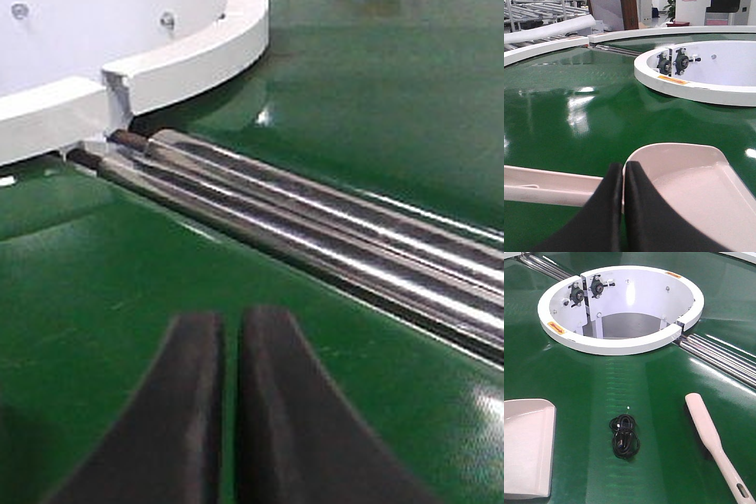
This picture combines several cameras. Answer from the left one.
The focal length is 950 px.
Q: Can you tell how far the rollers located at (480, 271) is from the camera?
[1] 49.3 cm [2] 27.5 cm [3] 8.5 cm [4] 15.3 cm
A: [1] 49.3 cm
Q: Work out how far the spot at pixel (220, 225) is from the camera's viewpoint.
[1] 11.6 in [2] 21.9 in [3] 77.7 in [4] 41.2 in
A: [2] 21.9 in
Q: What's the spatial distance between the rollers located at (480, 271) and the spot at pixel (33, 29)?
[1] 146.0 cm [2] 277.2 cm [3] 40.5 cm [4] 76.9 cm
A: [4] 76.9 cm
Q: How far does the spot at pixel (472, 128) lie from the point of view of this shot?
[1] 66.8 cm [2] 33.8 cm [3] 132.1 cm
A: [1] 66.8 cm
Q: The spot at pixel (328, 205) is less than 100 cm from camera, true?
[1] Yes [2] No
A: [1] Yes
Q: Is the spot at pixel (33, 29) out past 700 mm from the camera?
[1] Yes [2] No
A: [1] Yes
